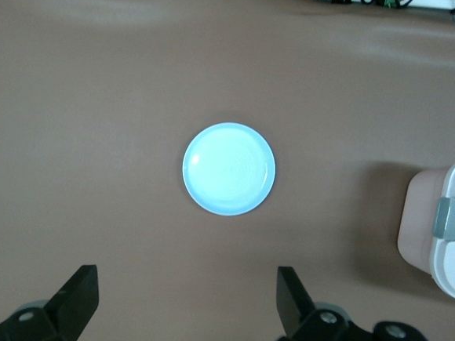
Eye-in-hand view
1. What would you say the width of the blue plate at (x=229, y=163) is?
About 18.5 centimetres across.
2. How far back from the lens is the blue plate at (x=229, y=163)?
62.4 centimetres.
